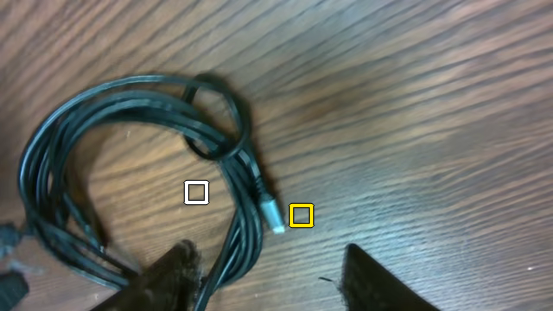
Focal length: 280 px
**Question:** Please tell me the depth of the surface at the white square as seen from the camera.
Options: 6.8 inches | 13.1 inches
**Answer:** 6.8 inches

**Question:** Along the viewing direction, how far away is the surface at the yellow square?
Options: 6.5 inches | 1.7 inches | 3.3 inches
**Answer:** 6.5 inches

